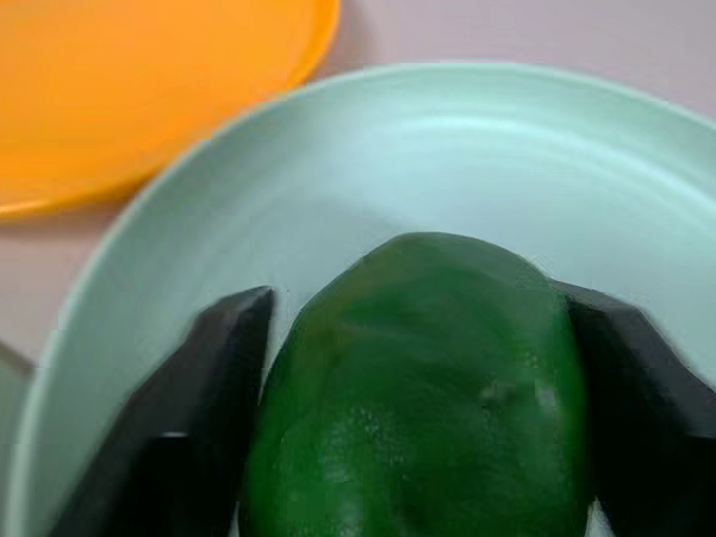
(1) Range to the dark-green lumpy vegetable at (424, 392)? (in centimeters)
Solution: 6.1 centimeters.
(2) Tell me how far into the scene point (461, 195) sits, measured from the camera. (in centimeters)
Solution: 14.4 centimeters.
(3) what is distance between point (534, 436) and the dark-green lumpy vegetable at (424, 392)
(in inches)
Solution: 0.6 inches.
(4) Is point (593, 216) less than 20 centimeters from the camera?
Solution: Yes.
